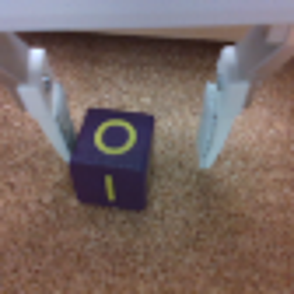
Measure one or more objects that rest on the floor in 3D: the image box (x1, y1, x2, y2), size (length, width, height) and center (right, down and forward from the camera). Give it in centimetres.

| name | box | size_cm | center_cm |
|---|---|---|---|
| purple cube | [70, 108, 154, 210] | [3.5, 3.5, 3.4] | [-1.5, 0.7, 18.4] |

